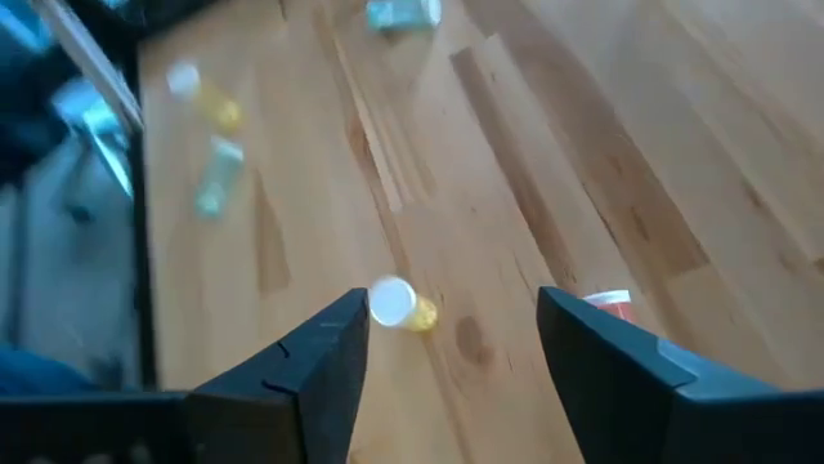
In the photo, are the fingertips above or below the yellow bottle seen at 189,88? Below
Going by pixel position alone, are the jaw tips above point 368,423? Yes
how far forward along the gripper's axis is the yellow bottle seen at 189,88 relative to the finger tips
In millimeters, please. 271 mm
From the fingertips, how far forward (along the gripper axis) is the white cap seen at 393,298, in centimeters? 10.9 cm
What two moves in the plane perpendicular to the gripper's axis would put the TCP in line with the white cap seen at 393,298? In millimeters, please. Left by 26 mm; down by 61 mm
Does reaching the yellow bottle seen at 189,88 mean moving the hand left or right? Left
